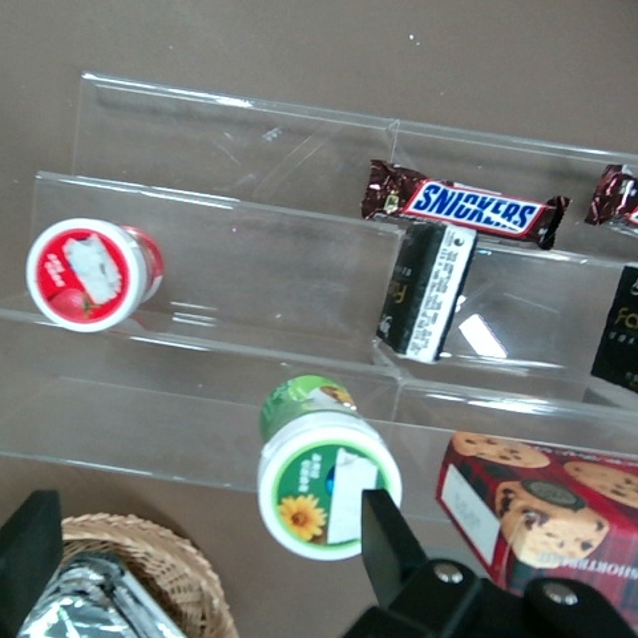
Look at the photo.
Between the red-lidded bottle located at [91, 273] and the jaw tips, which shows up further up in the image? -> the red-lidded bottle located at [91, 273]
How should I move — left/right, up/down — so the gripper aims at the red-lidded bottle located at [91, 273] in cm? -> left: 6.4 cm, then up: 6.4 cm
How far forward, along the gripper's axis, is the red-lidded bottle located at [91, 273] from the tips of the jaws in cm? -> 9.7 cm
